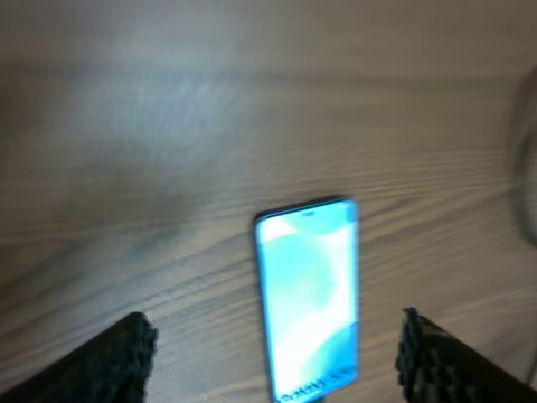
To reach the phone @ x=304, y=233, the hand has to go right.
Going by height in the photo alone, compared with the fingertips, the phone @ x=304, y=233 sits higher.
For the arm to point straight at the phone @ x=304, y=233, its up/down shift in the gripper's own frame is 2.1 in down.
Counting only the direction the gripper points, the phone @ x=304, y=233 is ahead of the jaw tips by 5.4 in.
